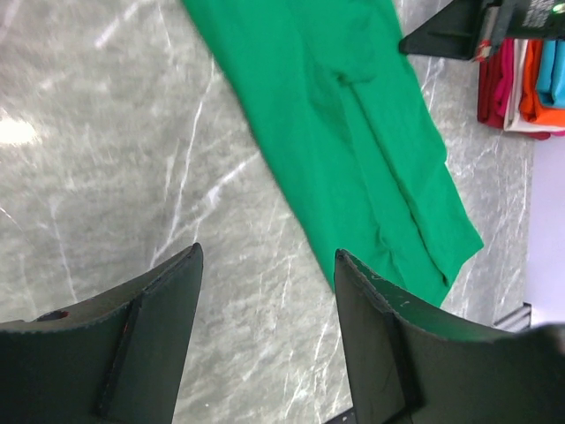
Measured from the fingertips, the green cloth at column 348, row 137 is 248 millimeters away.
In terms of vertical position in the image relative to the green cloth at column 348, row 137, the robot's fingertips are further down.
